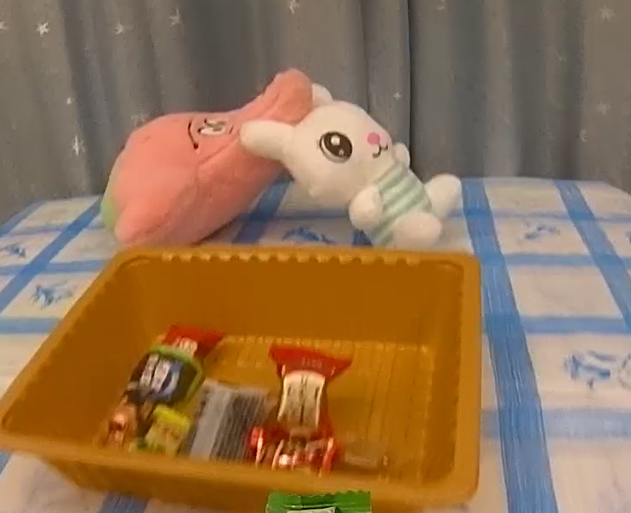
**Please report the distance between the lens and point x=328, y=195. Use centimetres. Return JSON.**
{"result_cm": 54.8}

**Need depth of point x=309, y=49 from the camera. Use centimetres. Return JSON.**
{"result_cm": 72.6}

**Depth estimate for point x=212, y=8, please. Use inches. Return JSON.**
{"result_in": 32.3}

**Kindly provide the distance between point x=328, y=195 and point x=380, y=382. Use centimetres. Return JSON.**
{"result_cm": 18.8}

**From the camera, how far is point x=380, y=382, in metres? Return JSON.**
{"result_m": 0.424}

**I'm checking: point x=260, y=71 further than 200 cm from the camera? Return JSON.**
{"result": false}

